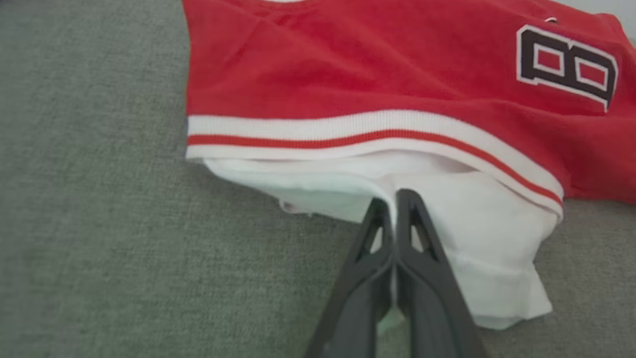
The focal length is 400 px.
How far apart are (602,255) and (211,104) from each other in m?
0.171

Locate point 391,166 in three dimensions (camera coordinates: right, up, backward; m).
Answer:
(0.025, 0.004, -0.132)

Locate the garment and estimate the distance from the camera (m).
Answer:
[396,55], 0.154 m

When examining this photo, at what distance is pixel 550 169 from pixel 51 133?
0.192 metres

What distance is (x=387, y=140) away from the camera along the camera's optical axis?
135 mm

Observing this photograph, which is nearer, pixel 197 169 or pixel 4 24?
pixel 197 169

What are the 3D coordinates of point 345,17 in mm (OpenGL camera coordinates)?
(11, 66, -157)

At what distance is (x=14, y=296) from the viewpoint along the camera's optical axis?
0.122 meters

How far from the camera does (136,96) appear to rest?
0.169 meters

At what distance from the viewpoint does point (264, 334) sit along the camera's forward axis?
0.398ft

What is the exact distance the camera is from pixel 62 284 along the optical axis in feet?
0.410

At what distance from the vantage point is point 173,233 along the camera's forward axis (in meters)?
0.137

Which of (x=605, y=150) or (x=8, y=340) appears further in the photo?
(x=605, y=150)

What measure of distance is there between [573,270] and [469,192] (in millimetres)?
69

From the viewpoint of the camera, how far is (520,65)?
0.537ft

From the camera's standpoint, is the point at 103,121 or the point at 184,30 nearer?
the point at 103,121

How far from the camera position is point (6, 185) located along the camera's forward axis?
13.9cm

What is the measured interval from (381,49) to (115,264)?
118mm
